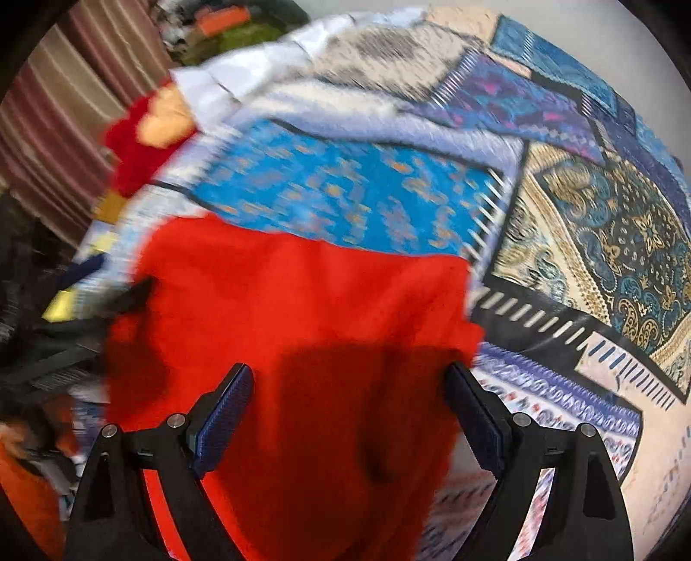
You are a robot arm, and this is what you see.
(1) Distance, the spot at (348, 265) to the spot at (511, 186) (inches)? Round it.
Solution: 6 inches
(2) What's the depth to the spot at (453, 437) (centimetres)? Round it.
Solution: 11 centimetres
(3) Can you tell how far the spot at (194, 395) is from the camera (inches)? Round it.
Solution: 5 inches
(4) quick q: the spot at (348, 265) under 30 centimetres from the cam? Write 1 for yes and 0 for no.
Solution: 1
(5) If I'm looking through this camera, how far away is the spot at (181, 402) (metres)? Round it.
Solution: 0.12 metres
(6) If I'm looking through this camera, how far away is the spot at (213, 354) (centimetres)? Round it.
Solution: 13 centimetres
